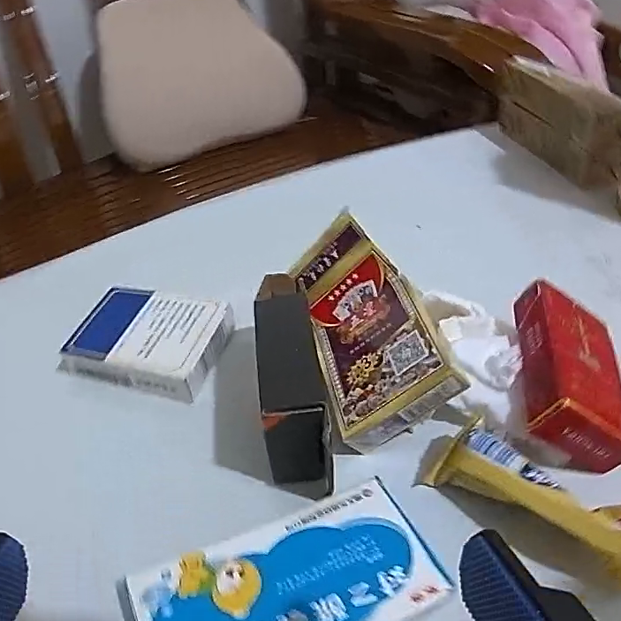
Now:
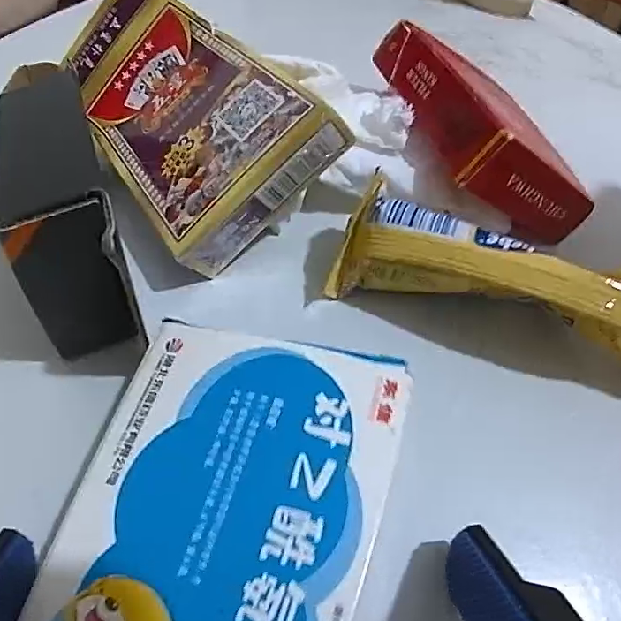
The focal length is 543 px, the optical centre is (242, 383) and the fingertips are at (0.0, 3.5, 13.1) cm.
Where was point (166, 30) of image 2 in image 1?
[368, 268]
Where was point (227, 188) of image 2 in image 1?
[382, 405]
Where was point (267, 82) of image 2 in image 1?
[422, 335]
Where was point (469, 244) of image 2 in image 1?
[515, 475]
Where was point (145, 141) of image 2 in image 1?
[341, 349]
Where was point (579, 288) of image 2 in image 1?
[573, 518]
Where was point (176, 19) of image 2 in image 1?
[375, 262]
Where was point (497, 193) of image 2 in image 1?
[555, 437]
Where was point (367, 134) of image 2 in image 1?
[486, 373]
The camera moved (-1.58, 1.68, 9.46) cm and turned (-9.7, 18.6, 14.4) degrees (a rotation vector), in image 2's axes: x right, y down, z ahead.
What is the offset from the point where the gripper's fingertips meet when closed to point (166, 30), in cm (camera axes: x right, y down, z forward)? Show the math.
Match in image 1: (368, 268)
Lens distortion: too large to triangulate
Depth ≈ 15.6 cm
Right of the camera ≈ -2.6 cm
Down from the camera ≈ -12.1 cm
Offset = (right, down, depth) - fingertips = (-2.6, -12.1, 15.6) - (0.0, 3.5, 13.1) = (-2.6, -15.6, 2.5) cm
Between the fingers? no
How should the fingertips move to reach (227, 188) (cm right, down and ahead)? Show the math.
Match in image 1: (382, 405)
Lens distortion: too large to triangulate
Depth ≈ 13.8 cm
Right of the camera ≈ -0.4 cm
Down from the camera ≈ -5.2 cm
Offset = (right, down, depth) - fingertips = (-0.4, -5.2, 13.8) - (0.0, 3.5, 13.1) = (-0.4, -8.7, 0.7) cm
Between the fingers? no
